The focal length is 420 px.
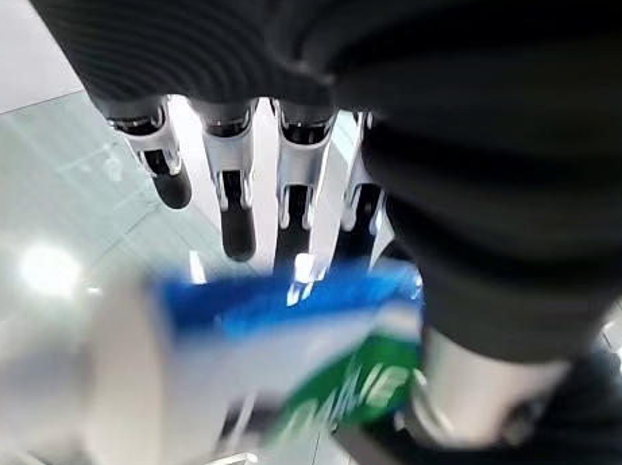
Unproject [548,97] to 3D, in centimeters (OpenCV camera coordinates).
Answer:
(2.8, -1.6, 5.5)

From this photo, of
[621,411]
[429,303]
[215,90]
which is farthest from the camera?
[621,411]

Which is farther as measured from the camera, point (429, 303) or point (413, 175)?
point (429, 303)

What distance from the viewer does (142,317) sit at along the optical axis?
4.01 inches

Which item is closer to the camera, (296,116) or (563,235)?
(563,235)

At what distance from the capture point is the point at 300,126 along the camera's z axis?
0.461 feet

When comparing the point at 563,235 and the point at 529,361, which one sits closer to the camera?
the point at 563,235

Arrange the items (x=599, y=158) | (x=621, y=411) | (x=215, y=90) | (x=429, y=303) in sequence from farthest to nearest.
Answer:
(x=621, y=411) > (x=429, y=303) > (x=215, y=90) > (x=599, y=158)

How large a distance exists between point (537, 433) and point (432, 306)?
0.099 metres

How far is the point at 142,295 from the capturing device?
104 millimetres

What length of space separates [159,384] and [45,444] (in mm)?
29

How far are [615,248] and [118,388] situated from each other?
0.109 meters

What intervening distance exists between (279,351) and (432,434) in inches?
3.20

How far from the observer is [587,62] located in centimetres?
5.2

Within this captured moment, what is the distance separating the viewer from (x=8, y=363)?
97 millimetres

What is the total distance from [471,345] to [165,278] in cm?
8.8

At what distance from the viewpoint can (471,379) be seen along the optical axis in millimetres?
134

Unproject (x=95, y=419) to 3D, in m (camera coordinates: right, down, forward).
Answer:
(-0.053, 0.046, 0.095)

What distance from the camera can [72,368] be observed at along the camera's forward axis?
9.8 centimetres

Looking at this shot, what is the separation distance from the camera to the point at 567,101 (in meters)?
0.055

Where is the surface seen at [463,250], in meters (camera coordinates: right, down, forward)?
(0.031, 0.004, 0.091)

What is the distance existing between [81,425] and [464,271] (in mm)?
97

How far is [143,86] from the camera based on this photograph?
89 millimetres
